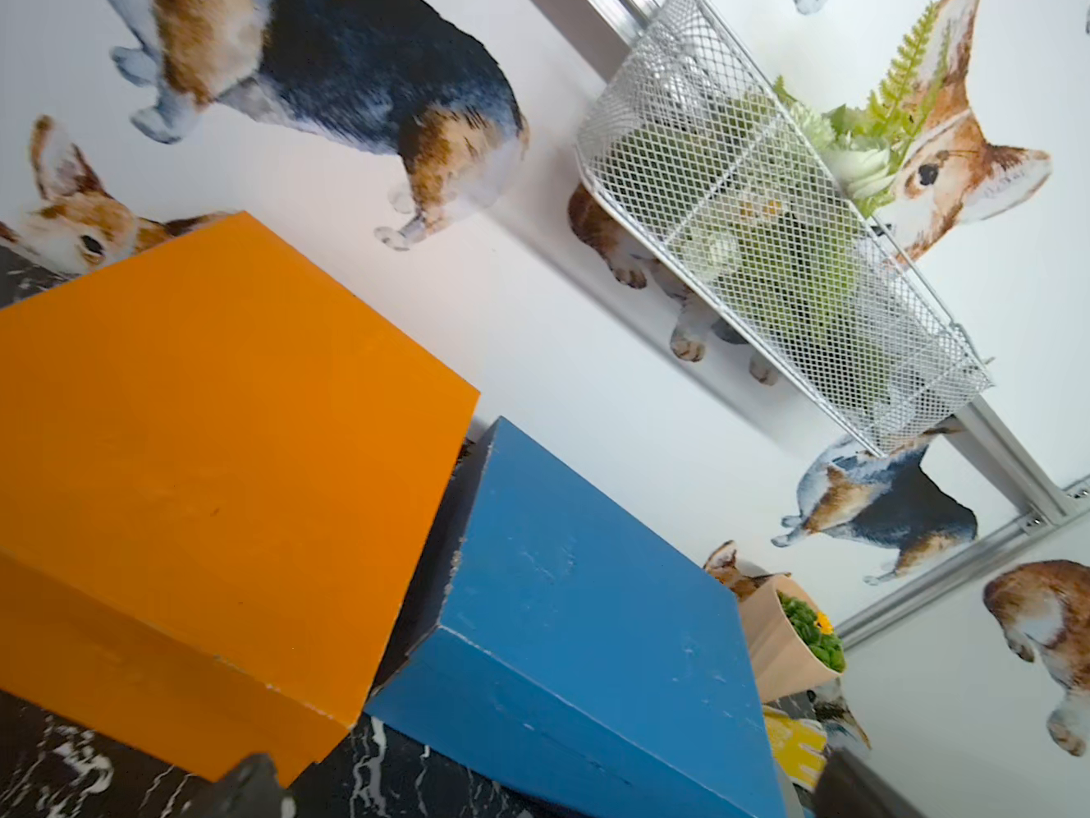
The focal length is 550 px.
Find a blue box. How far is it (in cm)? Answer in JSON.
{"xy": [565, 667], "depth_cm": 38.0}
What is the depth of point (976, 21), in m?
0.427
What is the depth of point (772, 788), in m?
0.454
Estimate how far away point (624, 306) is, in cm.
55.6
